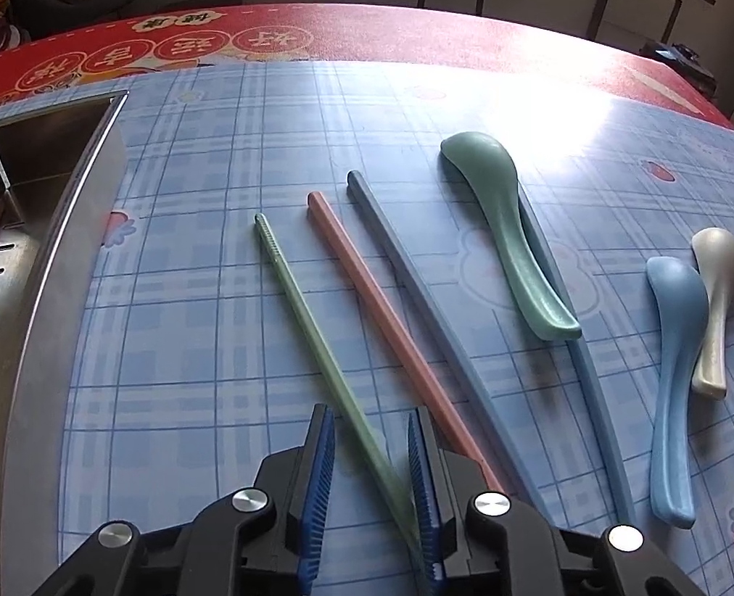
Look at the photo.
Of the steel utensil tray at pixel x=31, y=286 and the blue spoon at pixel x=672, y=372, which one is farther from the camera? blue spoon
Camera-to-beige spoon at pixel x=716, y=300 range (m)? Digits only. 0.172
Nearer to camera: the blue chopstick at pixel x=597, y=394, or the green spoon at pixel x=508, y=234? blue chopstick
